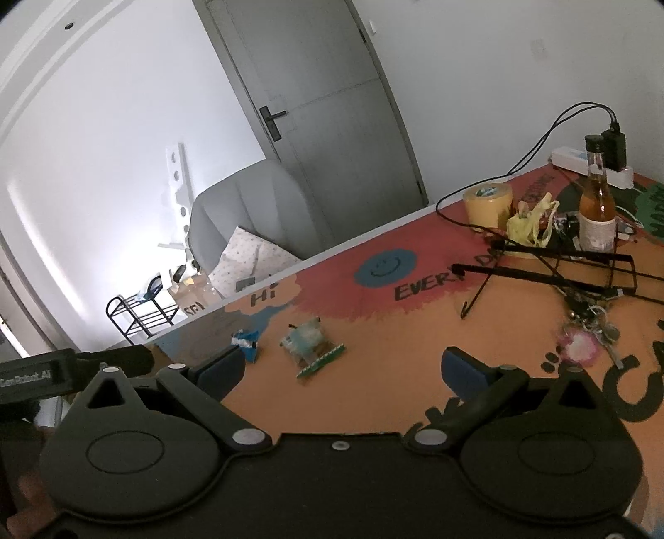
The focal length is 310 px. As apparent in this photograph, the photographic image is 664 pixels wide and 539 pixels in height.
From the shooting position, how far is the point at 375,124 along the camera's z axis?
178.4 cm

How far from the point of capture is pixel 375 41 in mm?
1447

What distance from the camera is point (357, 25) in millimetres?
1447

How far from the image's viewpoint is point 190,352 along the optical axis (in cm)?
47.5

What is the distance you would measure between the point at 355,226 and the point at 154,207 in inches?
54.98

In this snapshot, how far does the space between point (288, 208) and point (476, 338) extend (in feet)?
2.870

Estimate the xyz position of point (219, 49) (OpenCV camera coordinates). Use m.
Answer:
(-0.736, -1.358, 1.398)

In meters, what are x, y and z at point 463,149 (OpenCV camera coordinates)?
(0.539, -0.550, 1.214)

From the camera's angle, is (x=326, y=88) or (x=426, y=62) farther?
(x=326, y=88)

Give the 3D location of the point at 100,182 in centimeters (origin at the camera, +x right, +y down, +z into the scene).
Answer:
(-168.8, -63.9, 161.4)

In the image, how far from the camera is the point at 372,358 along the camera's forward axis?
32.3 centimetres

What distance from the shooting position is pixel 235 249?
3.511 ft

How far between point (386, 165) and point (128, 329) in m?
2.325

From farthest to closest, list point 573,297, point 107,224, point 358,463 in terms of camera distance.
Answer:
point 107,224 > point 573,297 > point 358,463

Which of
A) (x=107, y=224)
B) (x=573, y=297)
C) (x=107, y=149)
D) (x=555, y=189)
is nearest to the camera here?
(x=573, y=297)

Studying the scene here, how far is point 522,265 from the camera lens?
0.335 meters

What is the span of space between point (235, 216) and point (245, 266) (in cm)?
20.0

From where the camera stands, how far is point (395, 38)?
3.959ft

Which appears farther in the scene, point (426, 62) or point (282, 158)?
point (282, 158)

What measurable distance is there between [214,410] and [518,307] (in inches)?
12.43

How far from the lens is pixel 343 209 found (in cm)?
203.0

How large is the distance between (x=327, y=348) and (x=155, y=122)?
1.963 metres

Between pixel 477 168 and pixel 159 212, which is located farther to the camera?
pixel 159 212
